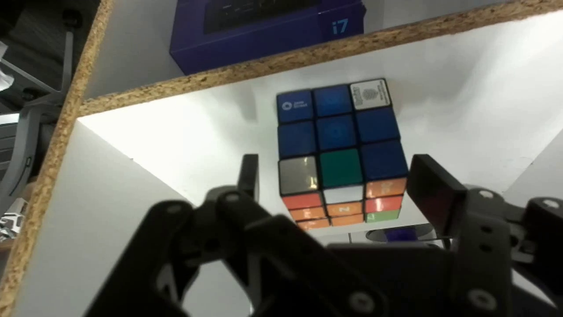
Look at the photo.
What is the distance between the camera and the cube near (336,132)? [inches] Round it.

about 6in

distance the cube near (336,132) and the surface at (372,304)
[inches] Round it.

about 4in

Less than 2in from the camera: is that where the surface at (478,250) is? Yes or no?

no

Depth estimate for the surface at (372,304), please. [inches] Round it.

about 3in

Where along the depth axis is the surface at (294,85), counting from the camera? [inches] Round it.

about 7in

Has the surface at (443,27) got more than 10in of space between it and the camera? Yes or no?

no

Along the viewing direction, how far away is the surface at (550,202)? [inches] Round it.

about 4in

Report the depth value at the surface at (507,207). [inches] Round it.

about 5in

